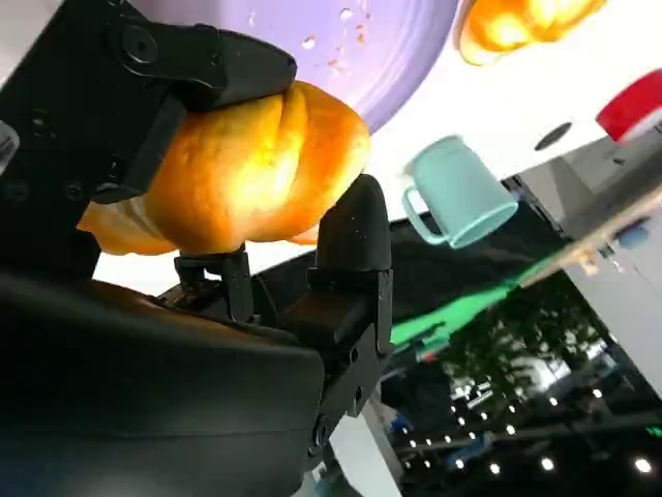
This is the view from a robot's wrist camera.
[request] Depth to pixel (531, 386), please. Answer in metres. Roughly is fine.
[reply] 3.66 metres.
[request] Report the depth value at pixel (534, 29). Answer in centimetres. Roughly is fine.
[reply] 25 centimetres.
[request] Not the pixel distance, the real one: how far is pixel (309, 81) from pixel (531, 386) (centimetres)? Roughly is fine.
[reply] 410 centimetres.
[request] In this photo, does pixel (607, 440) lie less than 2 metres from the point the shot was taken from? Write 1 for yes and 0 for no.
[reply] 0
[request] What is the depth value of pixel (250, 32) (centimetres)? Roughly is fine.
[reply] 20 centimetres.
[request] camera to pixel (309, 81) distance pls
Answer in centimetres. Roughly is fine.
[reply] 25 centimetres.
